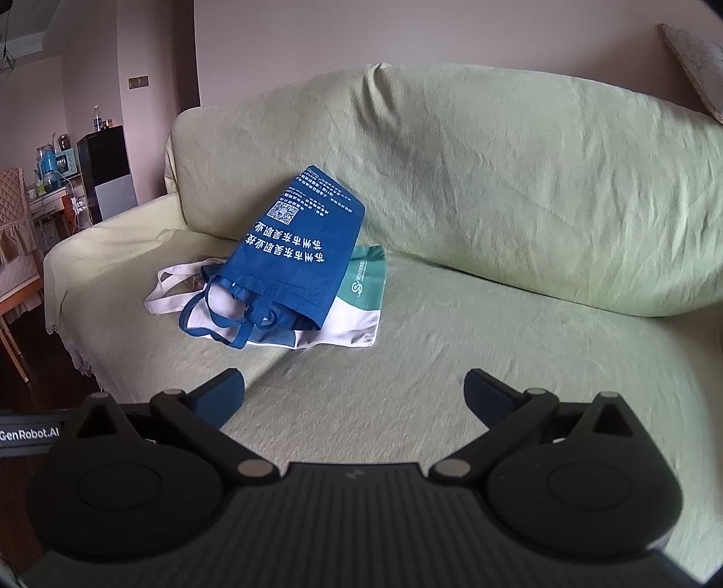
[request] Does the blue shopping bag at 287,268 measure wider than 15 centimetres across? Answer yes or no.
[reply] Yes
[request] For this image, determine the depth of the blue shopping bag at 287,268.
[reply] About 571 millimetres from the camera.
